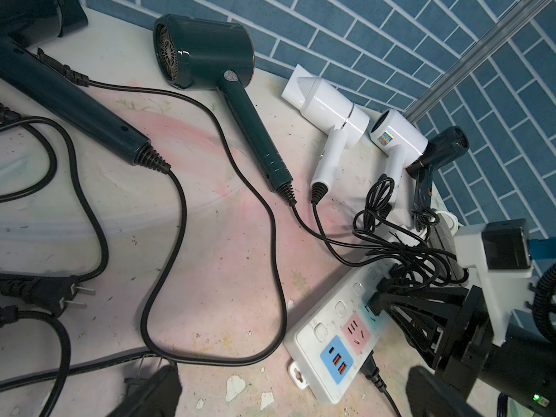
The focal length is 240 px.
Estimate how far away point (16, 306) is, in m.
0.17
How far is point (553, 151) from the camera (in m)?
0.51
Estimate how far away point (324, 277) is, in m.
0.33
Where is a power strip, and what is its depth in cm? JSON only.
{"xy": [329, 342], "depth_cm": 26.0}
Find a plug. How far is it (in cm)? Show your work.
Position in the image: (50, 293)
Opposite edges: (46, 277), (47, 311)
Size in pixels = sqrt((47 - 46)^2 + (311 - 277)^2) = 34 px
Actual size: about 2.4 cm
Distance = focal length * actual size / size in pixels = 240 * 2.4 / 34 = 16.9 cm
